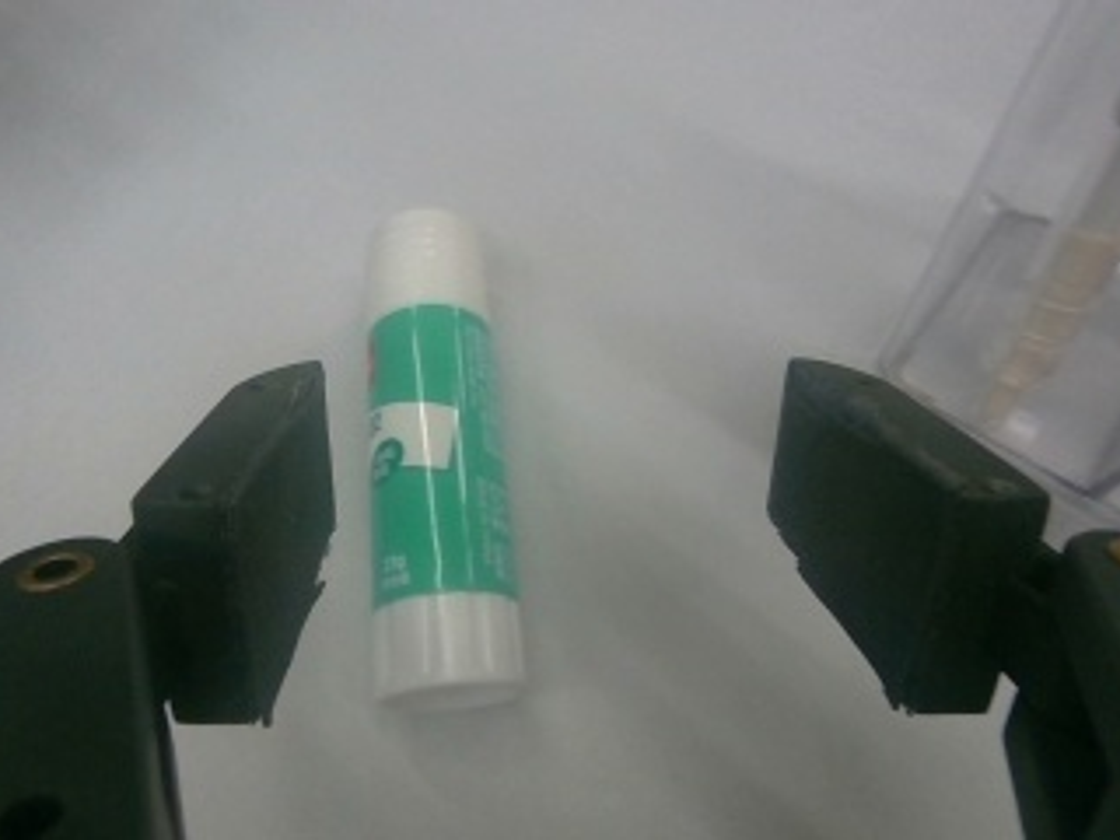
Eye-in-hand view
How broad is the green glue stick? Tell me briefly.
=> The green glue stick is approximately 2.3 cm in width.
